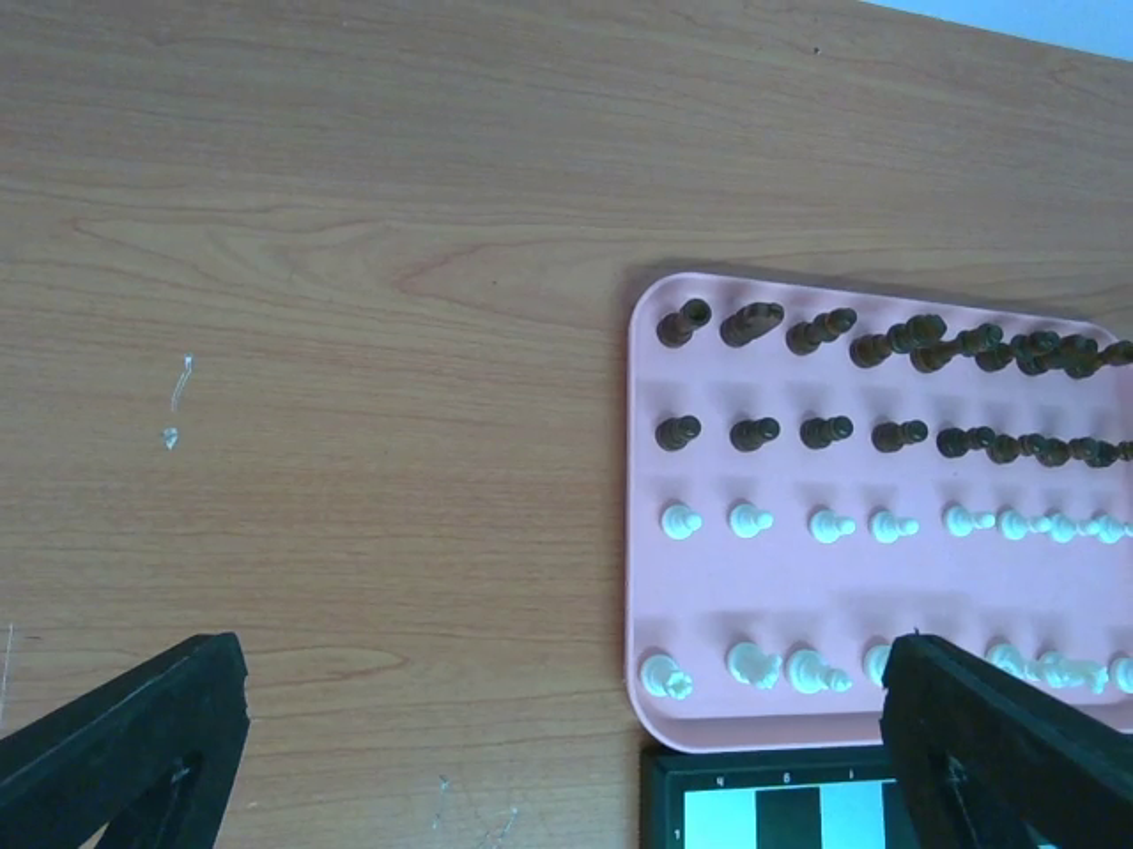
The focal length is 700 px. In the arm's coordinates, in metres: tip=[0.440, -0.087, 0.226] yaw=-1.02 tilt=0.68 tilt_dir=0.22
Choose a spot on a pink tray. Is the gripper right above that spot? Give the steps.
Pink tray: pixel (781, 591)
Where the gripper would land: (440, 604)
Error right in the picture ≈ 0.161 m
Error up in the picture ≈ 0.004 m
Picture right, in the arm's axes = (cos(yaw), sin(yaw)) = (cos(-1.02), sin(-1.02)) = (0.523, -0.852)
Picture up, in the arm's axes = (-sin(yaw), cos(yaw)) = (0.852, 0.523)
Move = error right × picture right + error up × picture up = 0.161 × (0.523, -0.852) + 0.004 × (0.852, 0.523) = (0.088, -0.135) m
Target = tip + move = (0.440, -0.087) + (0.088, -0.135) = (0.528, -0.222) m
Distance to move = √(0.088² + (-0.135)²) = 0.161 m
Lined up (within 0.02 m)? 0.161 ≥ 0.02, so no
